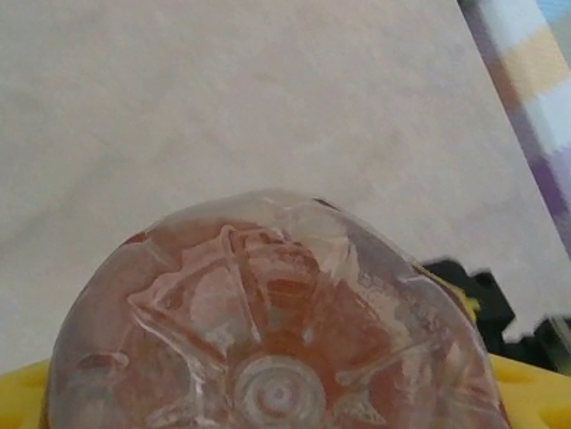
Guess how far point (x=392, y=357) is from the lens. 2.7 in from the camera.
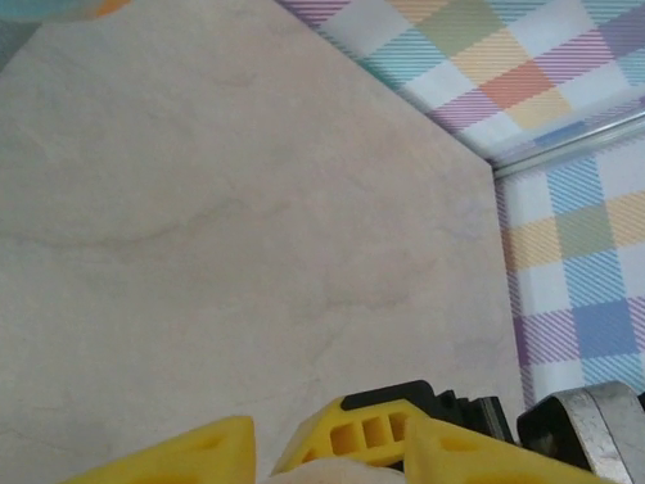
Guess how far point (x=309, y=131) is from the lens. 22.5 in from the camera.
